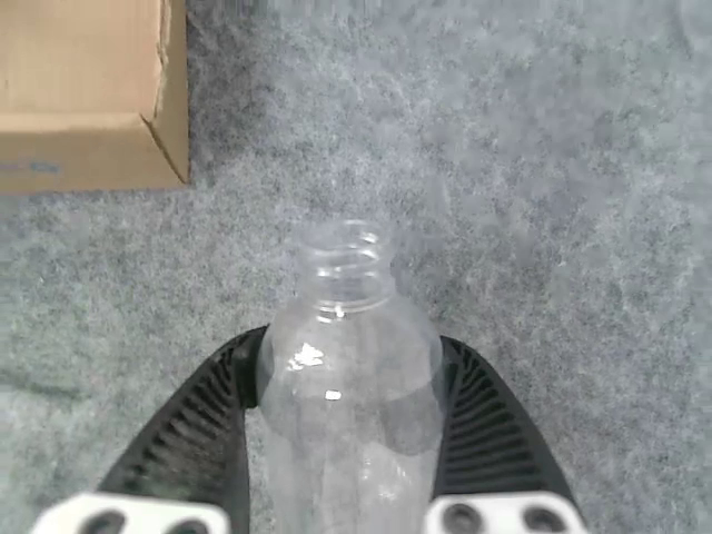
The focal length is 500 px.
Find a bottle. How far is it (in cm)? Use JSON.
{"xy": [352, 381], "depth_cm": 12.1}
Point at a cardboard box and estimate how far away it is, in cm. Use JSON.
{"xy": [95, 72], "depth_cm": 20.1}
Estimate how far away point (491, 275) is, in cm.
21.0
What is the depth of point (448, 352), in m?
0.126
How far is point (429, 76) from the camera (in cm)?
22.4
